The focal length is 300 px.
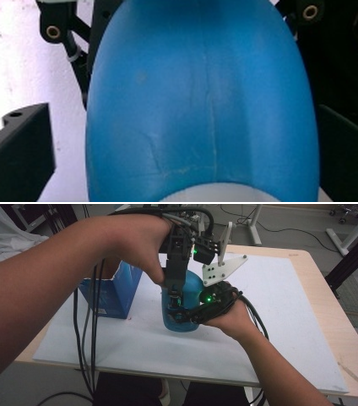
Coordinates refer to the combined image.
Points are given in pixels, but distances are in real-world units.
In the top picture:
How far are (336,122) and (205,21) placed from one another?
5.3 centimetres

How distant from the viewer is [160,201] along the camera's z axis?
65 mm

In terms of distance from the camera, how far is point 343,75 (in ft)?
1.248

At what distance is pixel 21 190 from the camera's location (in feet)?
0.263

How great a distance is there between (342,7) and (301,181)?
0.369m

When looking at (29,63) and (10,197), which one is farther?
(29,63)

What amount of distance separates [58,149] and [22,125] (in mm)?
227

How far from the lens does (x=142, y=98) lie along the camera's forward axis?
69mm

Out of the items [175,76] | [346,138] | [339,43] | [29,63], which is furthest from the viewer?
[339,43]

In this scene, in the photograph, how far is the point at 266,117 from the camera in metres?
0.071

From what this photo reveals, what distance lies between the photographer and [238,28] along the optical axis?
0.075 m

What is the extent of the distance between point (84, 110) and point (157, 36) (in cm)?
22.9

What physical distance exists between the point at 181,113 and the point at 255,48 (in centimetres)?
2.4

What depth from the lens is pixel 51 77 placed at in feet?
0.893

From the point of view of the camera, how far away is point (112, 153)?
8.3 centimetres

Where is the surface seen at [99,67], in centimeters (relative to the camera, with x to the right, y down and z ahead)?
(-2.1, -0.9, 7.8)

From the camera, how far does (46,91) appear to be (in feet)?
0.902

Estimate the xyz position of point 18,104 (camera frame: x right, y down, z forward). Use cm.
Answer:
(-15.6, 0.4, 27.6)

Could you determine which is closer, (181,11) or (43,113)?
(181,11)

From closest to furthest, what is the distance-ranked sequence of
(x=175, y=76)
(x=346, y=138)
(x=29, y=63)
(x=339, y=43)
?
(x=175, y=76) → (x=346, y=138) → (x=29, y=63) → (x=339, y=43)

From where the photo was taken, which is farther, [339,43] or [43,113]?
[339,43]

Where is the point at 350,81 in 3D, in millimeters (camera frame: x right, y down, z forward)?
(205, -23, 378)
